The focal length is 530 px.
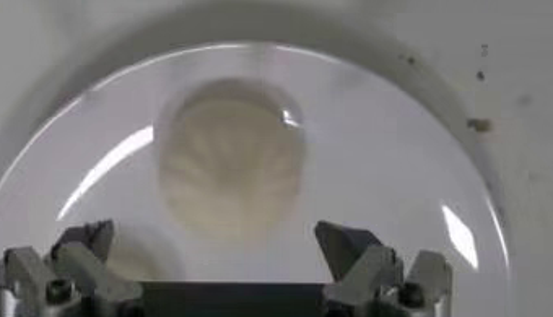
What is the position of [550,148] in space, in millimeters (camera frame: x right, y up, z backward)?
(164, 7, -353)

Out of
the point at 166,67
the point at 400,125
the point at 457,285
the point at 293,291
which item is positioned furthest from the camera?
the point at 457,285

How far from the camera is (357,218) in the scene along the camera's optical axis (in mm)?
334

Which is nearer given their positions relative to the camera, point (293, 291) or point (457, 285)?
point (293, 291)

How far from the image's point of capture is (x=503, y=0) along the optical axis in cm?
33.1

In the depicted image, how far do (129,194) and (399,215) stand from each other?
6.31 inches

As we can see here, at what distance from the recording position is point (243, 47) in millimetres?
283

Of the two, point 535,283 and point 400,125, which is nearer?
point 400,125

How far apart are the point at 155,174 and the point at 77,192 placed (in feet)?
0.149

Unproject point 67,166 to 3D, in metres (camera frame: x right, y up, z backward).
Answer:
(-0.116, -0.005, -0.283)

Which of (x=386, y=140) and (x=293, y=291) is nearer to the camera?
(x=293, y=291)

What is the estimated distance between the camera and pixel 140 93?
281 mm

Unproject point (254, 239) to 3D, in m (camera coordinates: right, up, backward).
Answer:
(-0.014, -0.048, -0.326)

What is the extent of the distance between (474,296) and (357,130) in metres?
0.125

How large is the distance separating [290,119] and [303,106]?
10mm

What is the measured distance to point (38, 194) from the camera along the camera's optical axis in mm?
282

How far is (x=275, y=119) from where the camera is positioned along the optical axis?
307 millimetres

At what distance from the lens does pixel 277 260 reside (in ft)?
1.087

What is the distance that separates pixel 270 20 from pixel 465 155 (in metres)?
0.135

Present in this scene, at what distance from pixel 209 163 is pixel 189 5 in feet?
0.301

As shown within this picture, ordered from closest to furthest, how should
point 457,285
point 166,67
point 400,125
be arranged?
1. point 166,67
2. point 400,125
3. point 457,285

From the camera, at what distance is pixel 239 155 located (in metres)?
0.311

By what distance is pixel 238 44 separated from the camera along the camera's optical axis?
0.925ft
